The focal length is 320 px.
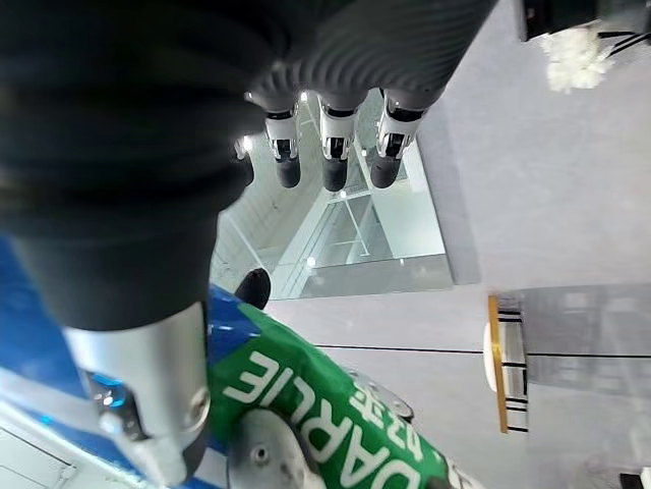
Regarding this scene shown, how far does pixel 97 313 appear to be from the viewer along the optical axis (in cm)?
6.5

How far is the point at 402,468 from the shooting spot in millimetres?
131

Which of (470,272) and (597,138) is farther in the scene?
(470,272)

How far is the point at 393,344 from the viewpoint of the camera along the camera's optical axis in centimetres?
85.9

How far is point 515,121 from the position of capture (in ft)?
1.42

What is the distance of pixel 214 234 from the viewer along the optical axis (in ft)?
0.24

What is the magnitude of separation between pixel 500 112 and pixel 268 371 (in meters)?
0.47

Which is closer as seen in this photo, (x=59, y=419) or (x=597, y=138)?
(x=59, y=419)

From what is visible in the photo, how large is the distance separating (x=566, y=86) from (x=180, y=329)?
18.30 inches

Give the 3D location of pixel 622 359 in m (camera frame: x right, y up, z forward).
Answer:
(0.586, -0.186, 0.598)

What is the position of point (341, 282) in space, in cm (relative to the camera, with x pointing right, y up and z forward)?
(7.6, -5.6, 78.3)

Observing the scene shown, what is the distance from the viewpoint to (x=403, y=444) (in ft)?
0.45

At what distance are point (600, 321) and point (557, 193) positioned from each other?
279mm

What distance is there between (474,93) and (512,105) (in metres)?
0.05

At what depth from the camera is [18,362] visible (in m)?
0.11

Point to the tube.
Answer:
(314, 408)

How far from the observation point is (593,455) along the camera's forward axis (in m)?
0.80
